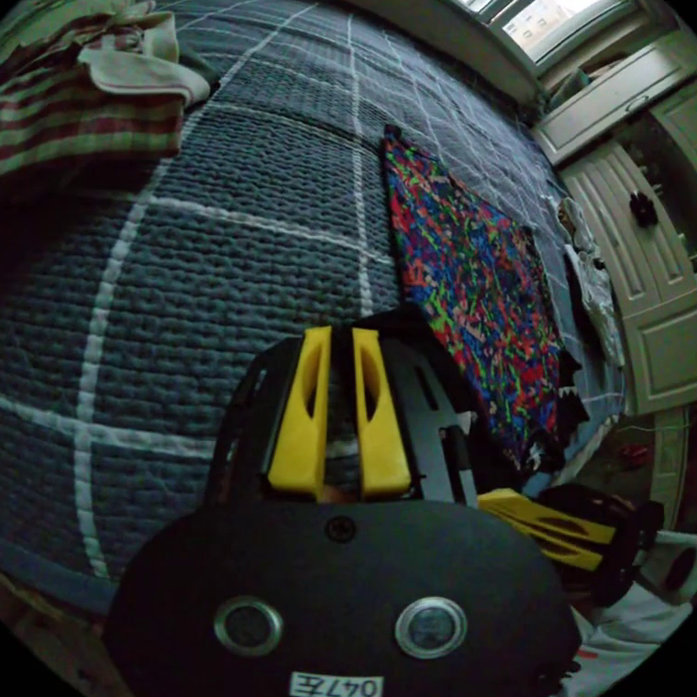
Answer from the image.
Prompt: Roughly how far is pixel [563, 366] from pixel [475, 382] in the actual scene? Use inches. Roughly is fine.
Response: ~17 in

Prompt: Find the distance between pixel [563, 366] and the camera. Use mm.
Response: ~511 mm

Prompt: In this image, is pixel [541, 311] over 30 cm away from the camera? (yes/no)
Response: Yes

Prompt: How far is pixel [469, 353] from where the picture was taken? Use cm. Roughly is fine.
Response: ~31 cm

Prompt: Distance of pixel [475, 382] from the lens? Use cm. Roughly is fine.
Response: ~29 cm

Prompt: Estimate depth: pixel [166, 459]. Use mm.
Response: ~141 mm

